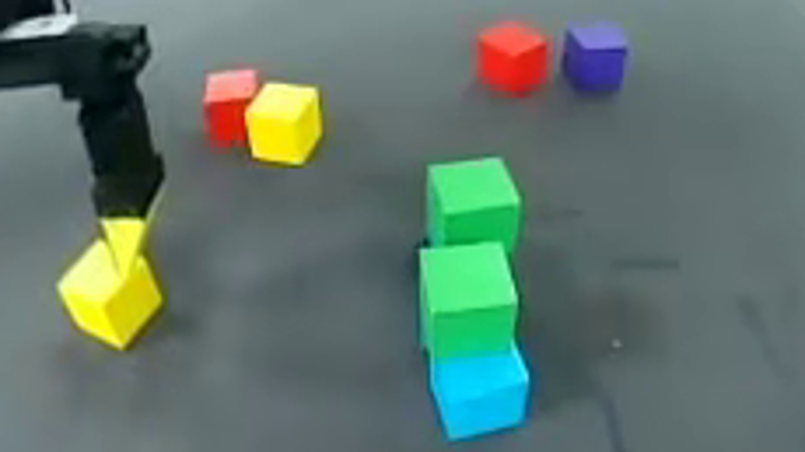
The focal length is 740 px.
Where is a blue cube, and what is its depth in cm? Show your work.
Pixel: (477, 390)
Opposite edges: (437, 402), (527, 386)
Size in the image = sqrt((527 - 437)^2 + (402 - 386)^2) = 91 px
Physical size: about 3.3 cm
Depth = focal length * physical size / size in the image = 740 * 3.3 / 91 = 26.8 cm
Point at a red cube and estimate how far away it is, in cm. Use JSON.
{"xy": [516, 54], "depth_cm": 41.0}
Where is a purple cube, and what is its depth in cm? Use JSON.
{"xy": [593, 47], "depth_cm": 41.9}
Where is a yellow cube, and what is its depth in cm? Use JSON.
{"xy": [110, 292], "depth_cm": 28.3}
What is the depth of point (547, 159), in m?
0.393
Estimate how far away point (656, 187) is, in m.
0.383
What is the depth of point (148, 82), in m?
0.436
